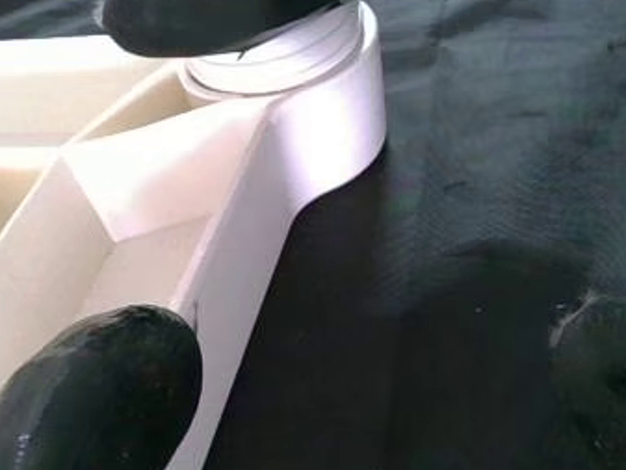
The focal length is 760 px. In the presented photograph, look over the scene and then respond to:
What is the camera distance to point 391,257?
0.205 meters

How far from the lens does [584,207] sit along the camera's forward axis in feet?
0.676

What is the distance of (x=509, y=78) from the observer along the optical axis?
257 millimetres

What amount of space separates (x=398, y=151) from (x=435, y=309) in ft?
0.218

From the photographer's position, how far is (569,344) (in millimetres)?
98

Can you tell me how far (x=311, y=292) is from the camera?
200mm

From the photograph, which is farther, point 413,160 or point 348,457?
point 413,160

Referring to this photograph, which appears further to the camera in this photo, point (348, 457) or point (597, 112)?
point (597, 112)

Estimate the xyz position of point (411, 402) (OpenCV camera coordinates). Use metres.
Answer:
(0.023, 0.038, 0.171)

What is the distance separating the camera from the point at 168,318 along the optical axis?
0.326 ft

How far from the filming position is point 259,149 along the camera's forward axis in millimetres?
192

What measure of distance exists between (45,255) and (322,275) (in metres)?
0.072

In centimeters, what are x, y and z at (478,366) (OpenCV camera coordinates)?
(3.9, 3.1, 17.5)

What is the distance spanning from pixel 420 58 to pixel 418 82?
0.015 metres

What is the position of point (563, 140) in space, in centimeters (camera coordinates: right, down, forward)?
(7.5, -2.8, 22.8)

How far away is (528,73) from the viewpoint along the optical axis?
25.8cm

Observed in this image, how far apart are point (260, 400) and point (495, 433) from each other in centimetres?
5.5

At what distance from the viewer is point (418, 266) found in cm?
20.1

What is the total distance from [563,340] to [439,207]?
11.9cm

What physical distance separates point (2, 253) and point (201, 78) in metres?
0.069
